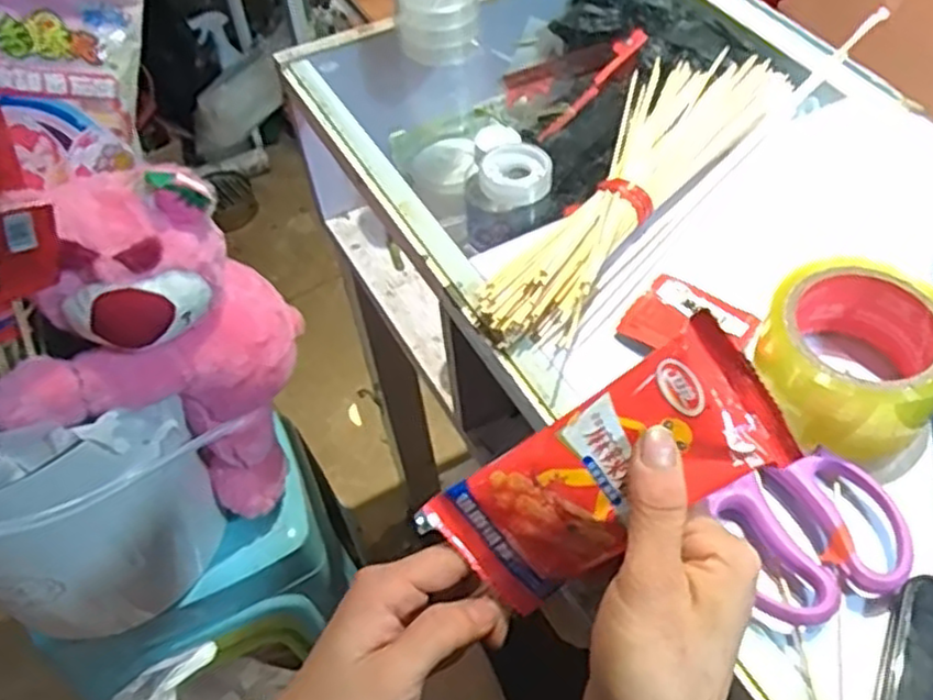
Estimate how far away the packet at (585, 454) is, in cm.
30.1
